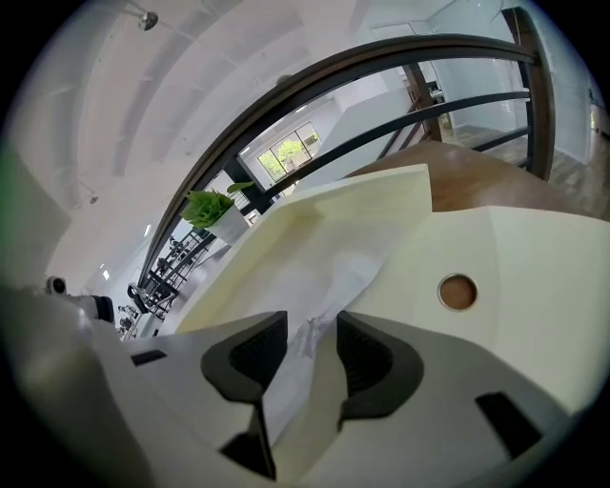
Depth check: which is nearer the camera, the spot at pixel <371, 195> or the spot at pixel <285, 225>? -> The spot at pixel <371, 195>
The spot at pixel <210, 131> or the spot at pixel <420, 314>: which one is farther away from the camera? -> The spot at pixel <210, 131>
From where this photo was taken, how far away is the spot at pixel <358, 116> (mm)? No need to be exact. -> Approximately 1343 millimetres
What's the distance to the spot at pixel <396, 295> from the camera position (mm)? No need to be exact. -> Approximately 96 millimetres
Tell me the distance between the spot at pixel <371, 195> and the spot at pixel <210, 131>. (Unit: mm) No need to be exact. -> Approximately 5126 millimetres
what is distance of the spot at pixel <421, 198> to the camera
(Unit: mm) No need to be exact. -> Approximately 114 millimetres
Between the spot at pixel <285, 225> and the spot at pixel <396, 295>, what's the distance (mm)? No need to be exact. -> Approximately 174 millimetres
